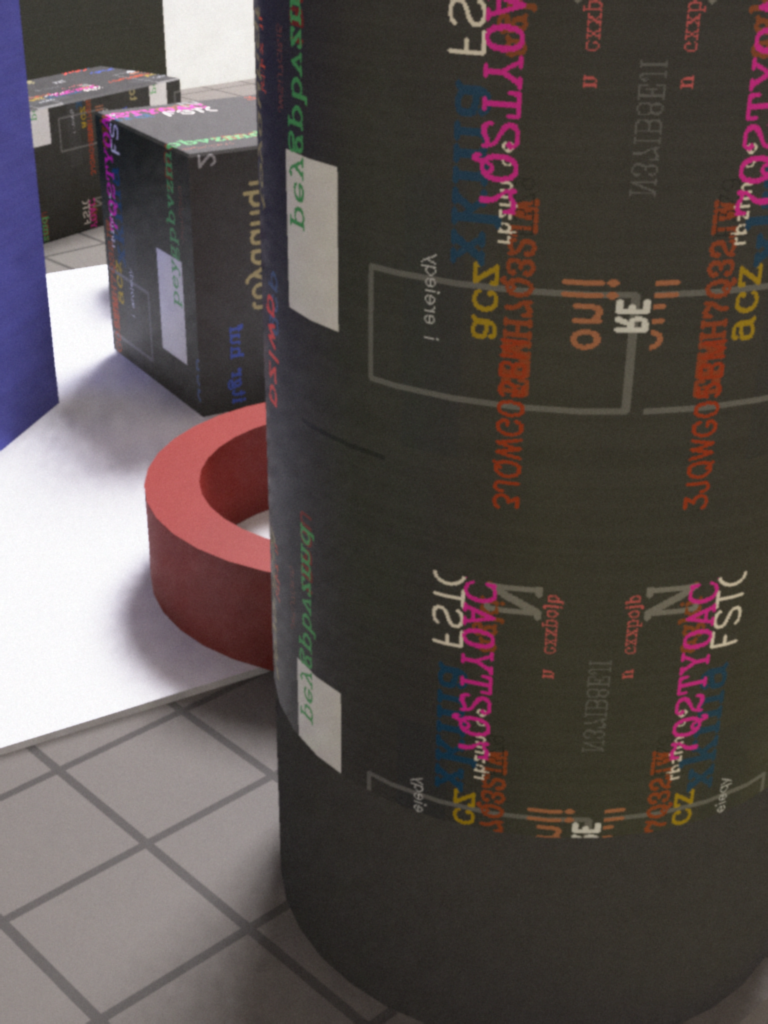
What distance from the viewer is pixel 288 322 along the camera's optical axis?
191mm

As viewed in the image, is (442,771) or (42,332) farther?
(42,332)

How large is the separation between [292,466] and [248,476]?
0.542ft

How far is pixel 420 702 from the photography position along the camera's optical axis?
196mm

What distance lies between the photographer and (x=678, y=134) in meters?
0.156

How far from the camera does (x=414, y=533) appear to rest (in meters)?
0.185

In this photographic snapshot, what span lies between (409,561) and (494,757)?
3.0 centimetres

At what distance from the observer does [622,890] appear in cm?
20.5

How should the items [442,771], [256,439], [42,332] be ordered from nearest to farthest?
[442,771]
[256,439]
[42,332]

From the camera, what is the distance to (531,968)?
211mm

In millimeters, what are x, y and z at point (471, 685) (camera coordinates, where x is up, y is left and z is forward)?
(-23, -12, 191)

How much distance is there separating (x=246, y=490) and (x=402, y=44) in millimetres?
214

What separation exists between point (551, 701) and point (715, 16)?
0.087 metres

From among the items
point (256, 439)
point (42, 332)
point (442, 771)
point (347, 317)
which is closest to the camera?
point (347, 317)

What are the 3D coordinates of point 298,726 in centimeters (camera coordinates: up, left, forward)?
(-3.3, 1.3, 22.0)

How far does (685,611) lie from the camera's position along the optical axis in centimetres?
18.5

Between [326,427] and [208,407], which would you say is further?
[208,407]

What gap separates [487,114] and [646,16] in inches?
0.77

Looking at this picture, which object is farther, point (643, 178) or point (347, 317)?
point (347, 317)

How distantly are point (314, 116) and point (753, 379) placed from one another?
61mm

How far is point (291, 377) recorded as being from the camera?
7.64 inches

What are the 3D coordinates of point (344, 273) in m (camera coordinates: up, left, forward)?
(0.029, 0.005, 0.177)

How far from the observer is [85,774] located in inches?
10.89
